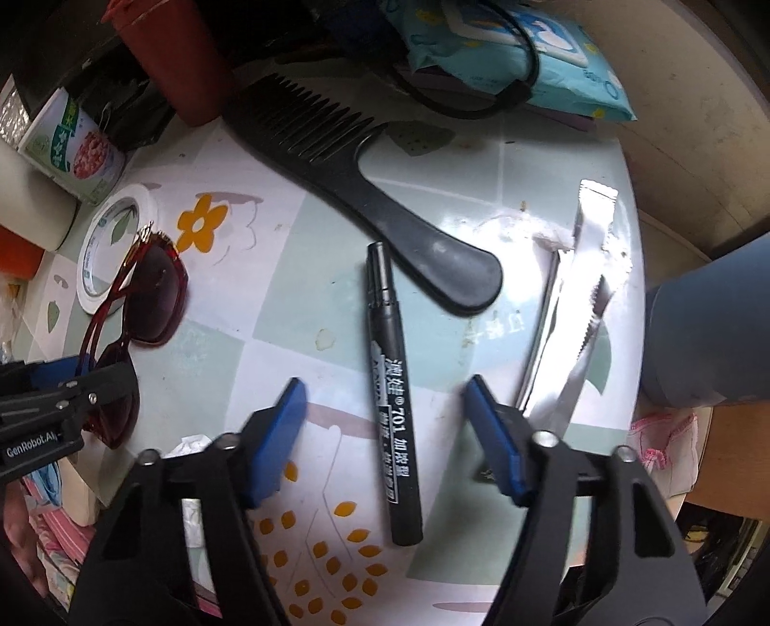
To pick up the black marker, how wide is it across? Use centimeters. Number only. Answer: 1.4
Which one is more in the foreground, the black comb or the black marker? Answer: black marker
